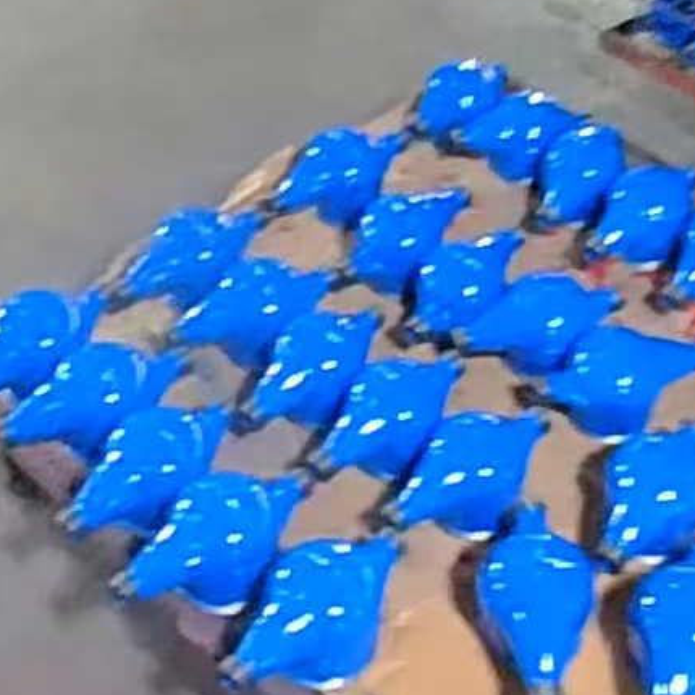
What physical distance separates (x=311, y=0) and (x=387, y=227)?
83.6cm

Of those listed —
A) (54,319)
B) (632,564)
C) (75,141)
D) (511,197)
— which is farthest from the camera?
(75,141)

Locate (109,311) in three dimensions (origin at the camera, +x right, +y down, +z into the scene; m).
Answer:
(-0.228, -0.037, 1.142)

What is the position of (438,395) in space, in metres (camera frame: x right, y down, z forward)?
(0.084, 0.043, 1.041)

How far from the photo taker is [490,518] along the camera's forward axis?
0.969 meters

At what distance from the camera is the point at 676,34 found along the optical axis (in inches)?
58.02

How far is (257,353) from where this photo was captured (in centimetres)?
112.0

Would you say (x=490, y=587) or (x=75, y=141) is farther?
(x=75, y=141)

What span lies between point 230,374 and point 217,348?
2.8 cm

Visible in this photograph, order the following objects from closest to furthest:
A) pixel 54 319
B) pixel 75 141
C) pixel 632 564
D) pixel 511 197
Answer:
pixel 632 564, pixel 54 319, pixel 511 197, pixel 75 141

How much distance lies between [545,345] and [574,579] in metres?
0.268

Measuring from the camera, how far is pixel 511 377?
1.096 metres

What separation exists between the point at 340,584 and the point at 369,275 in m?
0.401

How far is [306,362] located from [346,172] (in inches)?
11.19

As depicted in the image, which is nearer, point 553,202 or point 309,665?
point 309,665

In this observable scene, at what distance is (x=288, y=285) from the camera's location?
44.31 inches

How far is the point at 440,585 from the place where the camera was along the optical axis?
96.9 cm

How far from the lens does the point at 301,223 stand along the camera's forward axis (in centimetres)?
125.6

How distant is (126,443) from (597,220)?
1.820 ft

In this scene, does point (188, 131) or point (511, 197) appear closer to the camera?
point (511, 197)

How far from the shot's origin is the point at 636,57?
1559 millimetres

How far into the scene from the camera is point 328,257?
4.165 ft

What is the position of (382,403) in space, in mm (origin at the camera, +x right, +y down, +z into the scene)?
(32, 49, 1027)
